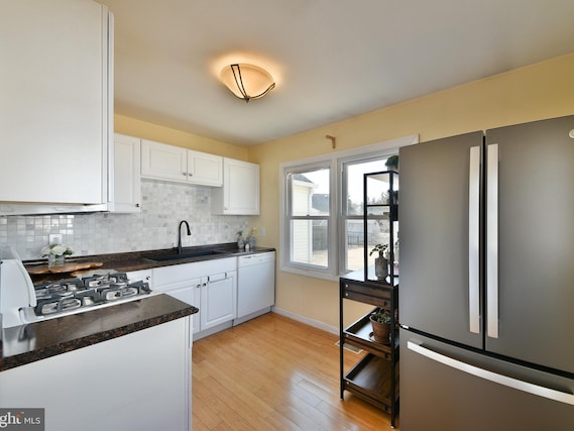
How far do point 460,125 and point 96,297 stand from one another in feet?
8.94

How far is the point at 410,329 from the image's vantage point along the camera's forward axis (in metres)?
1.47

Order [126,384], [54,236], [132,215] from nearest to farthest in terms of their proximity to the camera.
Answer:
[126,384] < [54,236] < [132,215]

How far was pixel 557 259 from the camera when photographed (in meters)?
1.02

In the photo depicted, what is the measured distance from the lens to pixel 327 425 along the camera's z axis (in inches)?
64.8

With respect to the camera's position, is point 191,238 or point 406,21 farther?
point 191,238

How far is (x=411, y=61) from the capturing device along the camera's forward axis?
171cm

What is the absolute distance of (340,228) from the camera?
290 centimetres

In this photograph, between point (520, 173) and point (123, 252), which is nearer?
point (520, 173)

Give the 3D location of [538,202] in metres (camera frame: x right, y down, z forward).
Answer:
(1.11, -0.06, 1.06)

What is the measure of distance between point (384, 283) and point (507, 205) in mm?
905

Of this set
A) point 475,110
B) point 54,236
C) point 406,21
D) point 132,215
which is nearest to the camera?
point 406,21

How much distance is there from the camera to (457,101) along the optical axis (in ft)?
6.66

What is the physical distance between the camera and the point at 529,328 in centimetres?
108

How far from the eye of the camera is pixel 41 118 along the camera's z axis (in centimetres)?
99

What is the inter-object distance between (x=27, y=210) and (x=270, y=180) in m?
2.63

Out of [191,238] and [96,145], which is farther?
[191,238]

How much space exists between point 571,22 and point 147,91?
9.48 ft

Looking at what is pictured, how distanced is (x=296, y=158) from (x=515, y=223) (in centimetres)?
251

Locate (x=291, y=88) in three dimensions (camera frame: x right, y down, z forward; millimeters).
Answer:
(41, -1063, 2121)

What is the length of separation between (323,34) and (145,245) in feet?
8.94

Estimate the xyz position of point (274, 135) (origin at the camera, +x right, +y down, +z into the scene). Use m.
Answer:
(-0.15, -1.06, 3.39)

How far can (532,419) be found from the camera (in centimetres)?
106
